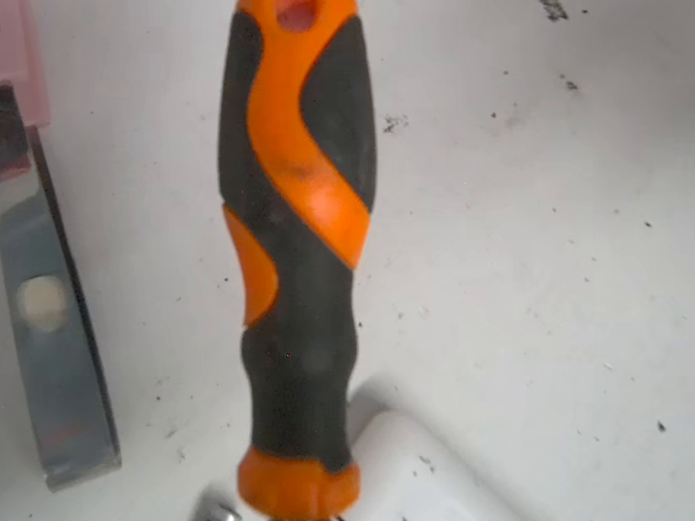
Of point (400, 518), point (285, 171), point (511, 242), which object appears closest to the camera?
point (285, 171)

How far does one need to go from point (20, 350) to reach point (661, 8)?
298mm

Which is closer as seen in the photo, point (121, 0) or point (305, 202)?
point (305, 202)

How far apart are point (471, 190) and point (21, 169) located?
15.9cm

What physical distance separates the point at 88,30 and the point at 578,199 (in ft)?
0.657

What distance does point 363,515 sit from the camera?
0.170 metres

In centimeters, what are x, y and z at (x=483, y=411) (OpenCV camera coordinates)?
(4.6, 4.8, 20.6)

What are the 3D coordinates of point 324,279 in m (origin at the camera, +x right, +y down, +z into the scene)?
(-0.004, 0.002, 0.084)

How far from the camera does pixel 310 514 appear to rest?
0.282 feet

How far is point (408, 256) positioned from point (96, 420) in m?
0.117

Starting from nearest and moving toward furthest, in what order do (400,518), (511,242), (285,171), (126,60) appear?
1. (285,171)
2. (400,518)
3. (126,60)
4. (511,242)

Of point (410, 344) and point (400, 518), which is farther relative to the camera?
point (410, 344)

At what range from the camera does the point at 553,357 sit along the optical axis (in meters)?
0.217

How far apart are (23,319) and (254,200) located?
0.114 m

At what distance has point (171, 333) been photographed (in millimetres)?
184

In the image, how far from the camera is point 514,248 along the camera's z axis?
224 mm

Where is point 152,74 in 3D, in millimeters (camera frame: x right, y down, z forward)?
(-73, -65, 202)

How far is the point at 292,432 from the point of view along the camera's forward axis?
0.086m

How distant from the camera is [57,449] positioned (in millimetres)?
158

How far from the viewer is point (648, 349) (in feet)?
0.748

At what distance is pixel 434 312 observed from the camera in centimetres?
20.9

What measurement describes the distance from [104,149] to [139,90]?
0.025m

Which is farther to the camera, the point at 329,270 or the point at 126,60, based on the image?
the point at 126,60
